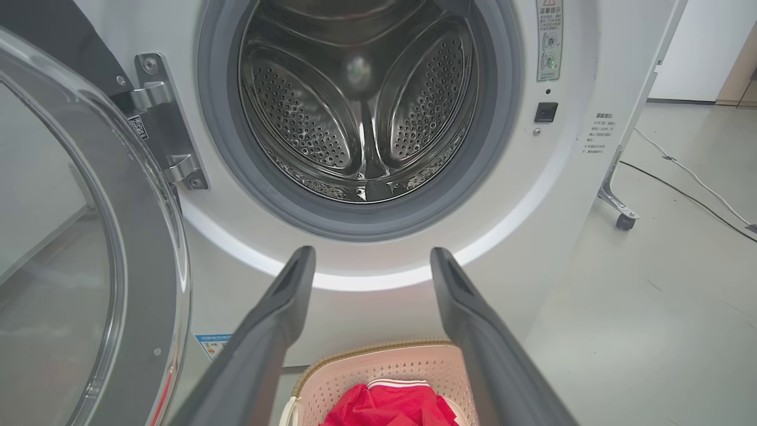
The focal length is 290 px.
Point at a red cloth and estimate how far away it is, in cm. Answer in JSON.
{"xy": [385, 403], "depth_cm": 39.2}
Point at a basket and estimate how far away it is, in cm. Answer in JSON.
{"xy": [421, 360], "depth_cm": 42.5}
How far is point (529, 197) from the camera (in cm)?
35.2
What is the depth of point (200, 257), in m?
0.35
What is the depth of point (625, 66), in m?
0.27
